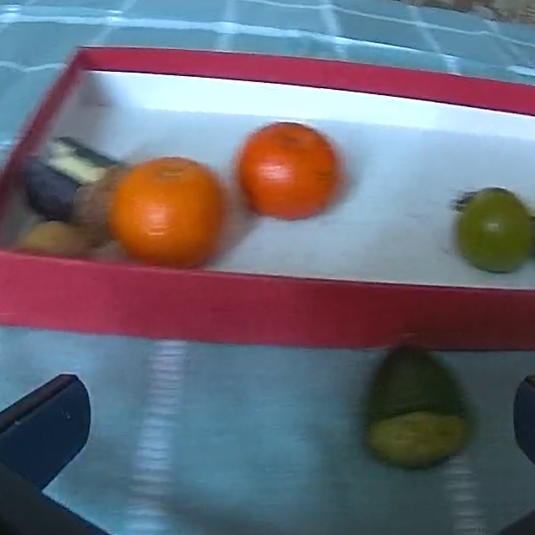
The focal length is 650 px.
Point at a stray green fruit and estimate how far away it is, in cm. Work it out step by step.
Position in the image: (414, 408)
Endpoints: (365, 407), (463, 407)
Size in pixels = 463 - 365 = 98 px
True size ~ 2.7 cm
Distance = focal length * true size / size in pixels = 650 * 2.7 / 98 = 17.9 cm
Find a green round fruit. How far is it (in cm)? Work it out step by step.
Position in the image: (495, 220)
Endpoints: (494, 187), (494, 271)
Size in pixels = 271 - 187 = 84 px
True size ~ 3.4 cm
Distance = focal length * true size / size in pixels = 650 * 3.4 / 84 = 26.3 cm
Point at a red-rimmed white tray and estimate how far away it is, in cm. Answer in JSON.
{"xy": [332, 298], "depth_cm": 19.5}
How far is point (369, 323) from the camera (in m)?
0.204
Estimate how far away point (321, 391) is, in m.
0.198
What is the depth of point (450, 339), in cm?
21.3
